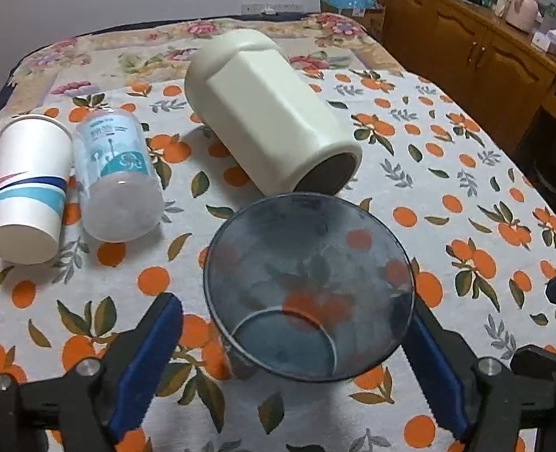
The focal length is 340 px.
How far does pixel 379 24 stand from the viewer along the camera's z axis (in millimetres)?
1635

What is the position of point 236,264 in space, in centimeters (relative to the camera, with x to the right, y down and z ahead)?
(-1.4, 1.3, 11.4)

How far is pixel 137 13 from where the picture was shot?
1.615m

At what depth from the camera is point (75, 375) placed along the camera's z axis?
0.225ft

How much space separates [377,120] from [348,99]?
0.045 meters

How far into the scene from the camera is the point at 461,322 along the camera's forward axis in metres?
0.198

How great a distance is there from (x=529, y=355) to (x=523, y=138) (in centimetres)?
138.5

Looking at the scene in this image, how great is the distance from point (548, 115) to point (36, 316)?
157.8 centimetres

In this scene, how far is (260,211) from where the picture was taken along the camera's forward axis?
0.115 m

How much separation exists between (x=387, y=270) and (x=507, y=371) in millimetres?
54

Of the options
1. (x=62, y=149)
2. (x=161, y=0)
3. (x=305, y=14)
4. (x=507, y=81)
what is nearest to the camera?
(x=62, y=149)

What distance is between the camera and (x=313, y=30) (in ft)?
3.810

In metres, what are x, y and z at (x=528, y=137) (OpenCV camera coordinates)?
(1.041, -0.358, 1.079)

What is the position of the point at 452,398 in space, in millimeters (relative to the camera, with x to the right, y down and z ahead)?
(42, 43, 67)

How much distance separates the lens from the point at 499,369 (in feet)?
0.226

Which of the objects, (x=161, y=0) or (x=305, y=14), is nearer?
(x=305, y=14)

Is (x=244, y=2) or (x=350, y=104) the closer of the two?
(x=350, y=104)

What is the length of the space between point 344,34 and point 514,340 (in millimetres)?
1255

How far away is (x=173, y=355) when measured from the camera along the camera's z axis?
0.557 ft

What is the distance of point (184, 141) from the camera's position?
0.277 meters

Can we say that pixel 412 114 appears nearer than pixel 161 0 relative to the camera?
Yes

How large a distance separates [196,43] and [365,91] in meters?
0.876

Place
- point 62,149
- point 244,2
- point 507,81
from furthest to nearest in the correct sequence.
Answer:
point 244,2, point 507,81, point 62,149
